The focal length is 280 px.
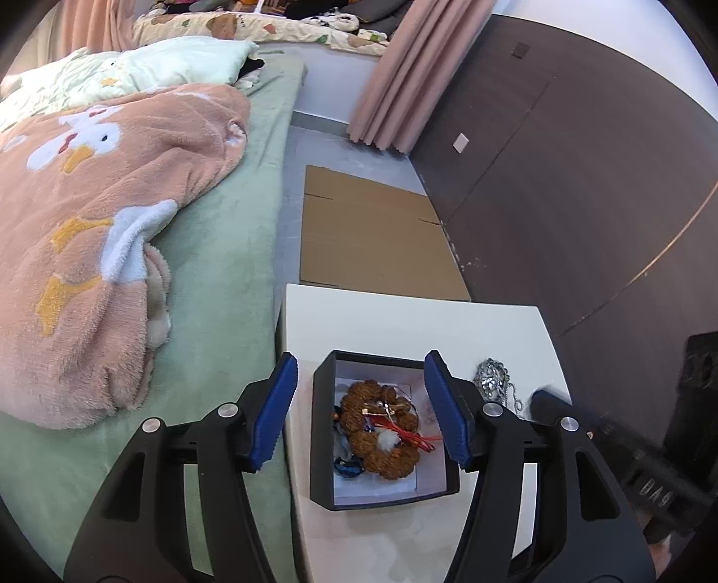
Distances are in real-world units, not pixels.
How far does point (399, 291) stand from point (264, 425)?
91.8 centimetres

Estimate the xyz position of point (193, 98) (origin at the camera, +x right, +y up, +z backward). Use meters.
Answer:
(-0.260, 0.298, -0.299)

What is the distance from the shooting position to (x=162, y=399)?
0.570ft

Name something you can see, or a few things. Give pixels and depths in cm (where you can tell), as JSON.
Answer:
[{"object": "bed", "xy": [215, 314], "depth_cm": 23.8}, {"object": "silver necklace", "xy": [491, 381]}, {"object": "brown bead bracelet", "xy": [382, 430]}, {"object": "red cord", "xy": [419, 439]}, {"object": "box", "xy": [321, 430], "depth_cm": 18.0}, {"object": "white counter", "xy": [404, 323], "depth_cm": 31.5}]

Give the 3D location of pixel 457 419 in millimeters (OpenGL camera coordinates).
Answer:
(30, -41, -75)

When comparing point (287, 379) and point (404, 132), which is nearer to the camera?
point (287, 379)

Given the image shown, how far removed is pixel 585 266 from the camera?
24.38 inches

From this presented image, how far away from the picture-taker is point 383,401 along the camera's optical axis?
0.748ft

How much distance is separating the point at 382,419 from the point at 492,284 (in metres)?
0.942

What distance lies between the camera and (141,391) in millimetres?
165

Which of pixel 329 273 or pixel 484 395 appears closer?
pixel 484 395

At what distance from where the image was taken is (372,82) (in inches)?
46.43

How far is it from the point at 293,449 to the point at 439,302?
25.4 centimetres

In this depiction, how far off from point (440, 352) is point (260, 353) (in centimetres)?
20.1

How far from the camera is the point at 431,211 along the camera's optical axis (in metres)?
1.381

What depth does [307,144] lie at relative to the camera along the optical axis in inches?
53.71

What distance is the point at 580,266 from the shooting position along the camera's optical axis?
63.6 cm

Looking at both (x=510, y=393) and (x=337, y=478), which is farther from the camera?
(x=510, y=393)
